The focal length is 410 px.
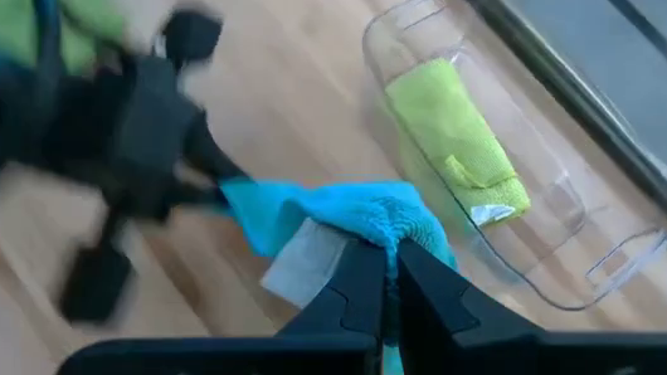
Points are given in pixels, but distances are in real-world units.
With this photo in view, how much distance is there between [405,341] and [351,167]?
0.982 ft

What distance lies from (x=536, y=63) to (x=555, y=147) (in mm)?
91

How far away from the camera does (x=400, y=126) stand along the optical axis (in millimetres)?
397

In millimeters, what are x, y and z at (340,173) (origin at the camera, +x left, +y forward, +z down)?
(-7, 377, -13)

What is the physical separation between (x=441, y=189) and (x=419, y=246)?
29.4 cm

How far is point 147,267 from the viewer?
33.4 cm

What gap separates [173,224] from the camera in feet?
1.131

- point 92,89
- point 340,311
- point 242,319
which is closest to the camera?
point 340,311

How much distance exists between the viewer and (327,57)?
15.94 inches

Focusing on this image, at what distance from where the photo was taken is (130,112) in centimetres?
19.5

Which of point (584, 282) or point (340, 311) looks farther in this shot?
point (584, 282)

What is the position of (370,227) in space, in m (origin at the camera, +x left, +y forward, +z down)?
(-0.009, 0.101, 0.010)

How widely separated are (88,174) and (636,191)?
483 millimetres

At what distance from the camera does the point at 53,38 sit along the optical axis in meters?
0.190

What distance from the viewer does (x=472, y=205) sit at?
1.170ft

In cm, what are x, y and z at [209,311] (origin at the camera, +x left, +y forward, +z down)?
(10.0, 33.2, 10.0)

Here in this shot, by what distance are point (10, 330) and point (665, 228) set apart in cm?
59.5

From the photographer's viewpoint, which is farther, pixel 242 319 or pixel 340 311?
pixel 242 319

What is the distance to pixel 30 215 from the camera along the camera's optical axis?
0.332m

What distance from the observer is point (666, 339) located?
0.035 meters

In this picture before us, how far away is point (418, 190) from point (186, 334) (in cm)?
23.2

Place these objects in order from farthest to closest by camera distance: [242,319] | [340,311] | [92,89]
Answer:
[242,319] > [92,89] > [340,311]
